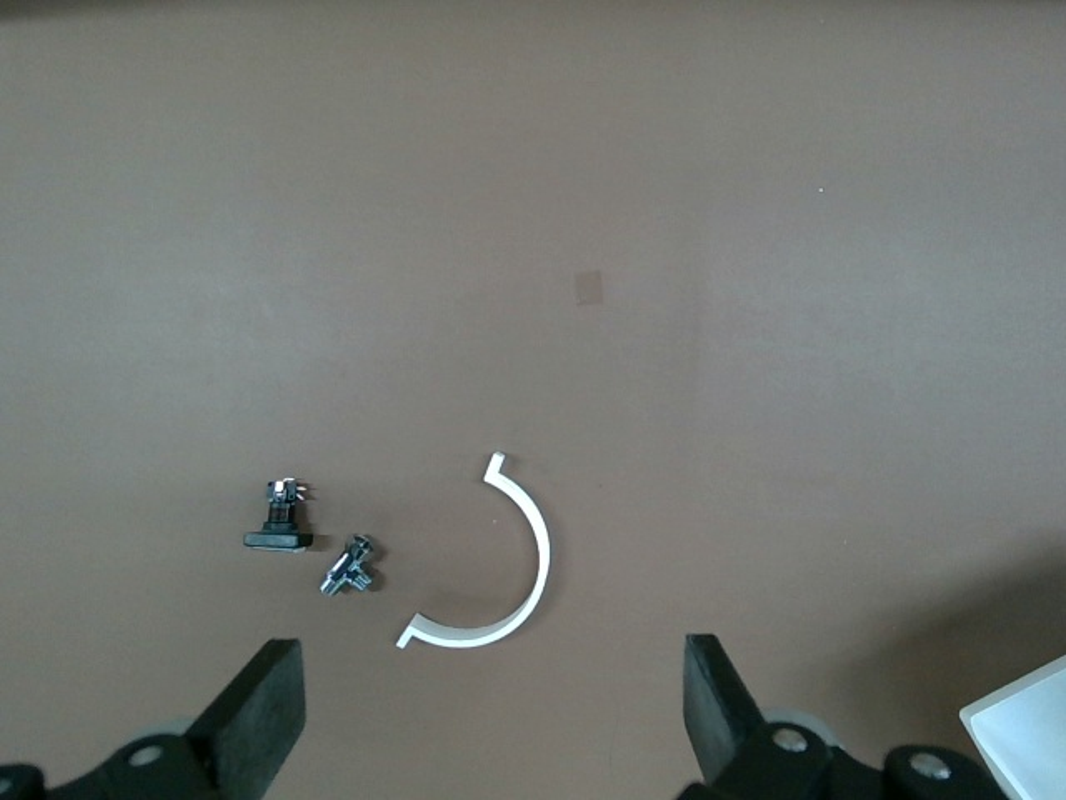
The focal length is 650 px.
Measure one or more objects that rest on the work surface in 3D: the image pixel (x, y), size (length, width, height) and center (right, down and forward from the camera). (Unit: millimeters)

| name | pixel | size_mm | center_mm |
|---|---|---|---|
| silver metal connector | [348, 569] | [58, 37, 18] | [-162, 155, 586] |
| white curved plastic part | [423, 629] | [193, 94, 18] | [-37, 154, 574] |

